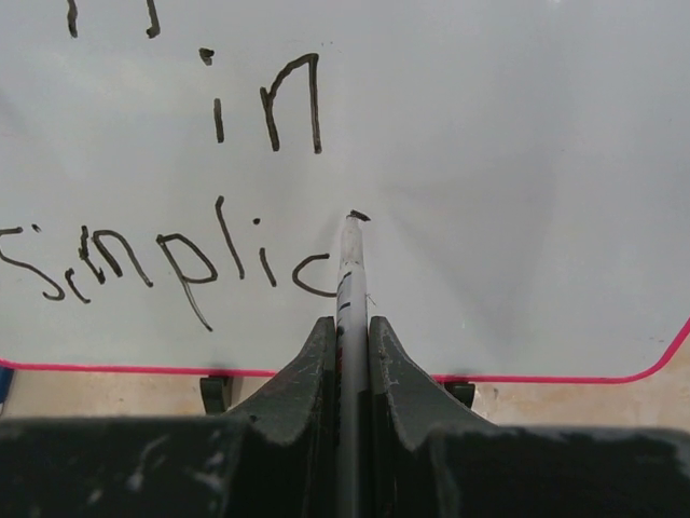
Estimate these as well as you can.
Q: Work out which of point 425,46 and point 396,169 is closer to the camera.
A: point 425,46
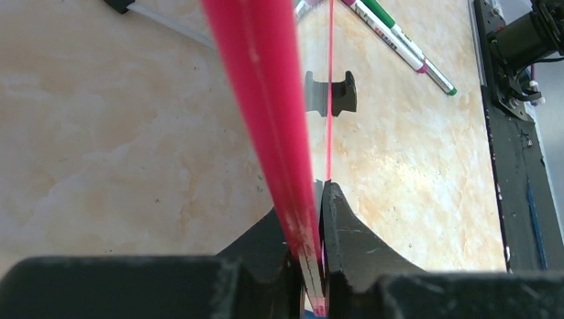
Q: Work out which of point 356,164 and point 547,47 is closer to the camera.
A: point 356,164
